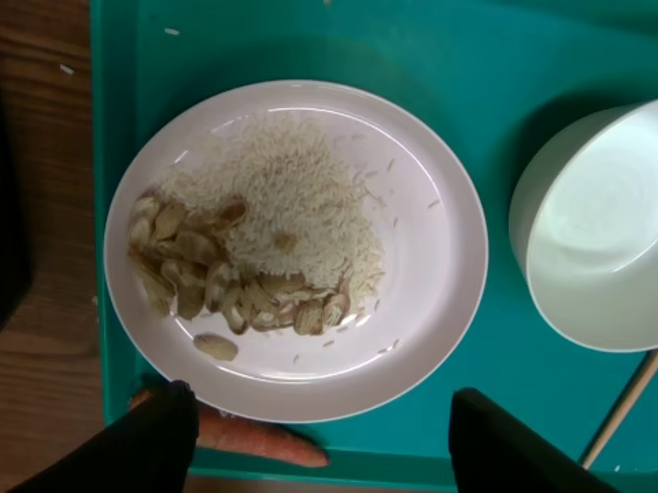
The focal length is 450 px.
(1) Should the camera swing right or left to carry the carrot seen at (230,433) away from the centre of the view?
Solution: right
(2) Trimming one side off the image so that the carrot is cut out, which side goes, the left or right?
Solution: left
(3) To tow the teal tray seen at (502,67) toward the nearer side edge of the picture, do you pull it right?
Solution: yes
